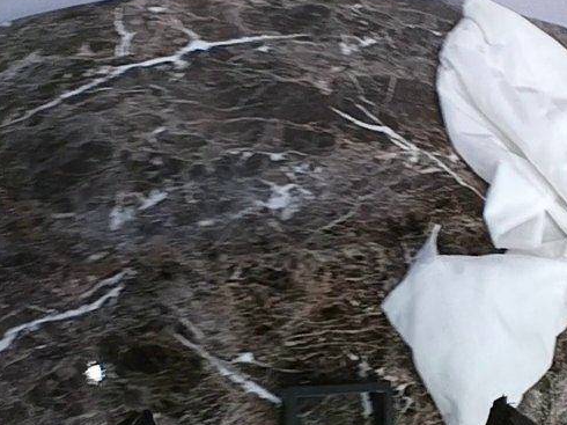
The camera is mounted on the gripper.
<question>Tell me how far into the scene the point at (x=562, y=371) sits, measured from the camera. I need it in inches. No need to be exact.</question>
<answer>10 inches</answer>
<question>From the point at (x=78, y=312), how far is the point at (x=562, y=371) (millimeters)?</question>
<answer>385 millimeters</answer>
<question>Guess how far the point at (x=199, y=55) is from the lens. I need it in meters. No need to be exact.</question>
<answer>0.32 meters</answer>
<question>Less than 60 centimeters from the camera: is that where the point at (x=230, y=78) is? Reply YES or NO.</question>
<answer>YES</answer>
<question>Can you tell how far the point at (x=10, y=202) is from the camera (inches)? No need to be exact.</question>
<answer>10 inches</answer>
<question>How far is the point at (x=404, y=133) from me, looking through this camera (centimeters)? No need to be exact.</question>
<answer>32 centimeters</answer>
